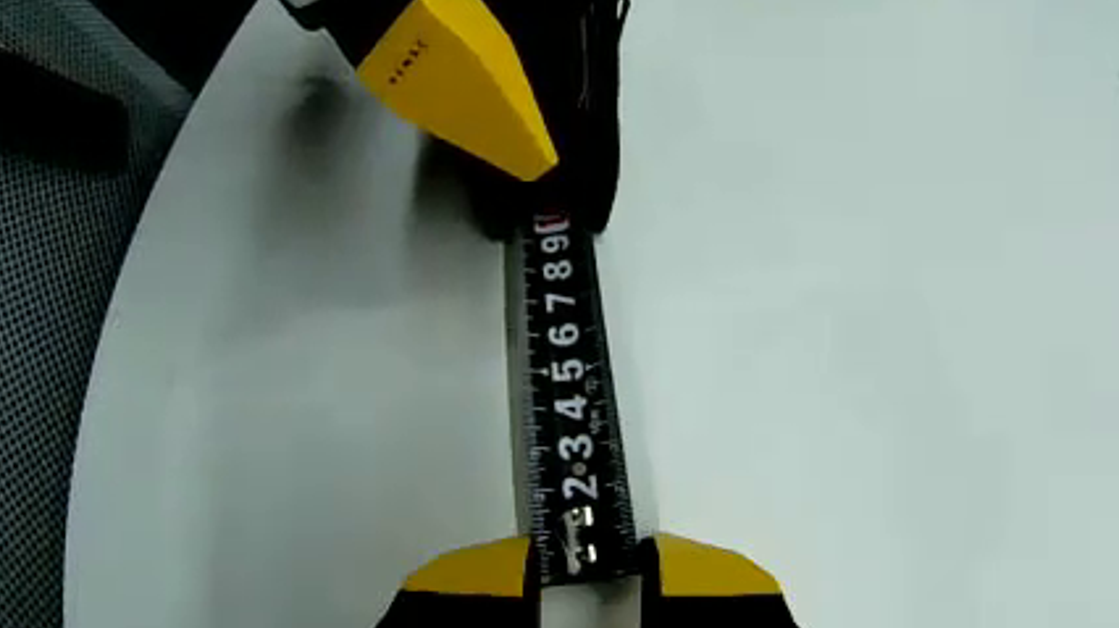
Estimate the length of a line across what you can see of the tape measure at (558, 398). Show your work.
Physical size ≈ 2.2 cm
Opposite edges: (518, 403), (612, 392)
Apparent size = √((612 − 518)² + (403 − 392)²) = 95 px
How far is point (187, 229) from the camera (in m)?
0.182
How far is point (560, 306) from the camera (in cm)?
14.7
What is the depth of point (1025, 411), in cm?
13.8
